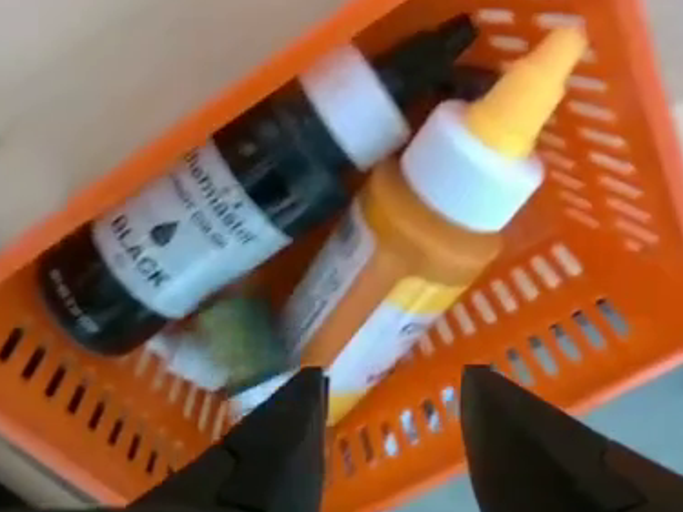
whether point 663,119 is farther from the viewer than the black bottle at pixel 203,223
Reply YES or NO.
NO
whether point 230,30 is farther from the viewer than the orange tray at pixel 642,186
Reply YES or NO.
YES
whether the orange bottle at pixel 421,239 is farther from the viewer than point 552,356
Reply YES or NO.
NO
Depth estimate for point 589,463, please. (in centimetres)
Looks like 6.8 cm.
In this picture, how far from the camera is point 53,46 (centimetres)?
I'd estimate 15.1 cm.
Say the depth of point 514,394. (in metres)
Maybe 0.090 m.
